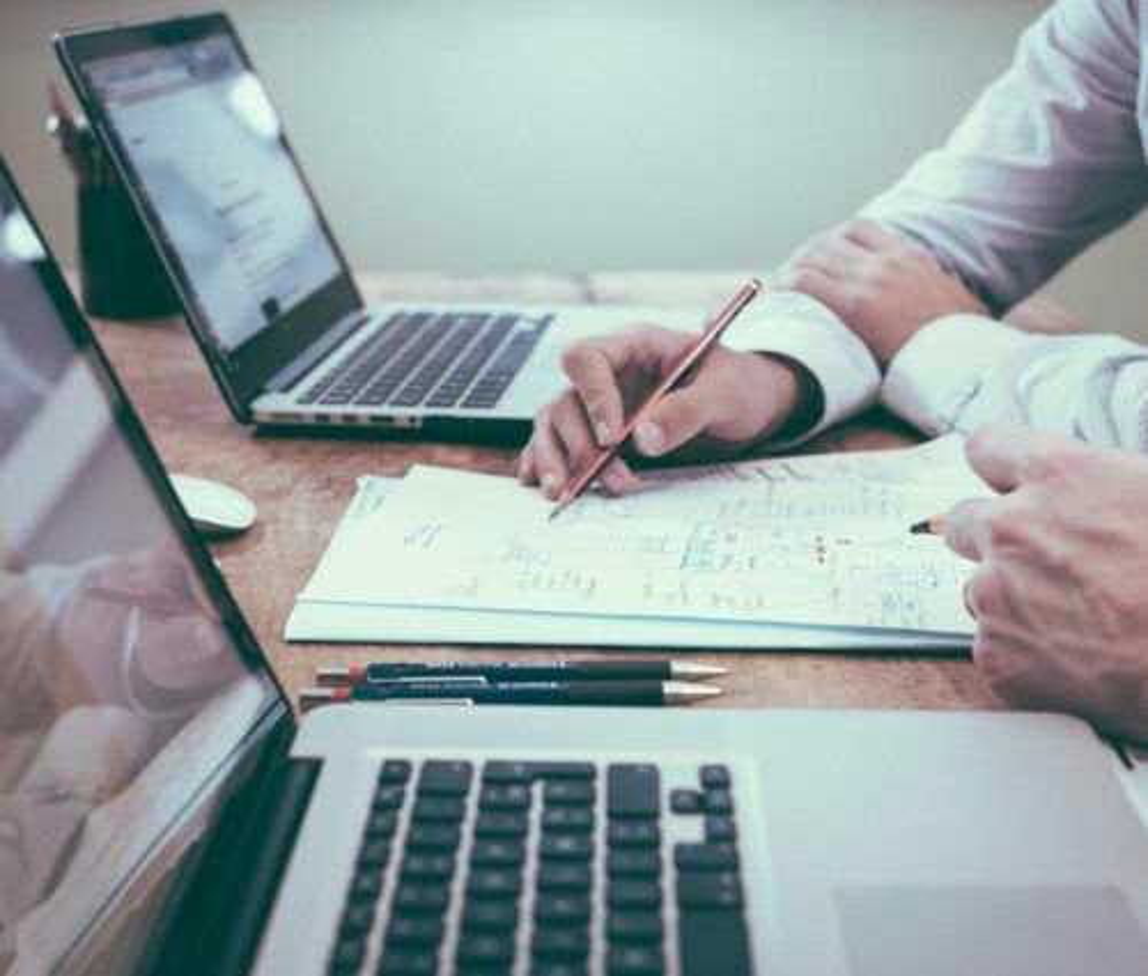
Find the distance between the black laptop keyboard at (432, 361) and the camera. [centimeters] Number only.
98.5

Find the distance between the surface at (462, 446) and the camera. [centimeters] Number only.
89.7

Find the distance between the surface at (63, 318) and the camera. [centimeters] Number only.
59.3

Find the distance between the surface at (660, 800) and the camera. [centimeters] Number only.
58.4

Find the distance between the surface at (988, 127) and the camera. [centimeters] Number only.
111.2

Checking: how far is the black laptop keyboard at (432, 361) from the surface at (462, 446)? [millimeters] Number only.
104

